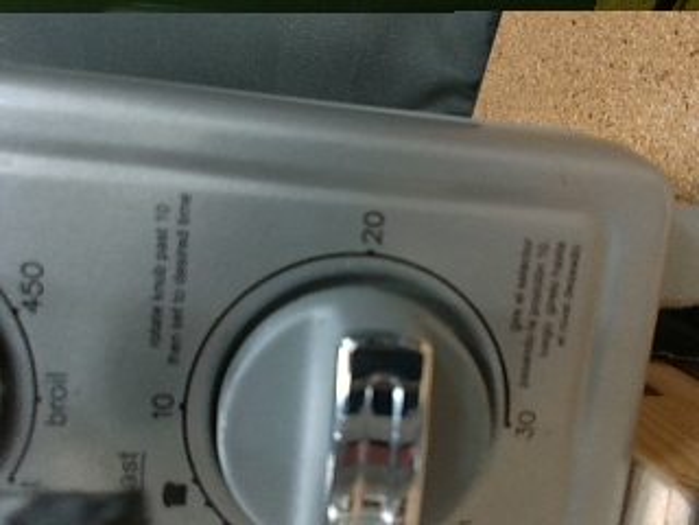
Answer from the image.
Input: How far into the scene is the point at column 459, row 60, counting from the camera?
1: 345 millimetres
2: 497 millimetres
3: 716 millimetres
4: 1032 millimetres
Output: 1
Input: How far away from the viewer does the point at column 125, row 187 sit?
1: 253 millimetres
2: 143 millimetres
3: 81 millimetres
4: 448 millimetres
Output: 3
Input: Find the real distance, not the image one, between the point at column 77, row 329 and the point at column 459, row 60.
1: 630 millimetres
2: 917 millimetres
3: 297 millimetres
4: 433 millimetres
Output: 3
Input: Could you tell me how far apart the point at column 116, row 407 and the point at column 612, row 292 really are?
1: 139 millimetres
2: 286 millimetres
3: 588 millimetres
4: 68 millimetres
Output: 4
